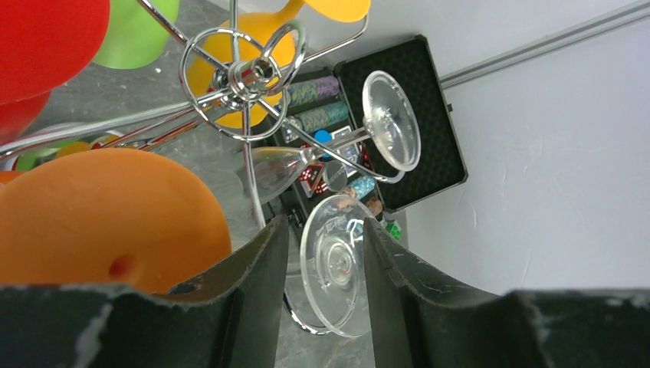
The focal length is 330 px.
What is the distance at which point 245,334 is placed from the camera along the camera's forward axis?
2.76 inches

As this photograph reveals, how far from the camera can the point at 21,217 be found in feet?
0.257

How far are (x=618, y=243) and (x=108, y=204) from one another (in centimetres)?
81.4

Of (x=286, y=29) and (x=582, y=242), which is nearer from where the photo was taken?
(x=286, y=29)

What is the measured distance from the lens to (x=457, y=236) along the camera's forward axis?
82.9cm

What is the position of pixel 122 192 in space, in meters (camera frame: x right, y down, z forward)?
(-0.061, 0.002, 0.097)

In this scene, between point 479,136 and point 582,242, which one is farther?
point 479,136

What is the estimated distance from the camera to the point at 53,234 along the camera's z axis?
0.083 meters

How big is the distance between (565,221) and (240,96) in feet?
2.483

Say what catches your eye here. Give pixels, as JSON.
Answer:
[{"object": "wine glass", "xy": [338, 264]}]

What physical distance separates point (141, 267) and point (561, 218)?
798 millimetres

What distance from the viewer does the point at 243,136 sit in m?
0.159

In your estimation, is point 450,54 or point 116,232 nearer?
point 116,232

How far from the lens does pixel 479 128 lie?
82.3 cm

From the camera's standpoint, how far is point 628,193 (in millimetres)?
620

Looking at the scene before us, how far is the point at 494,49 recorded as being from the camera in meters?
0.756

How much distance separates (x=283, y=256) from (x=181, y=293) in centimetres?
5.7

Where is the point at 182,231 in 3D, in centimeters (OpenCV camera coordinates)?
(-5.0, 1.6, 11.3)
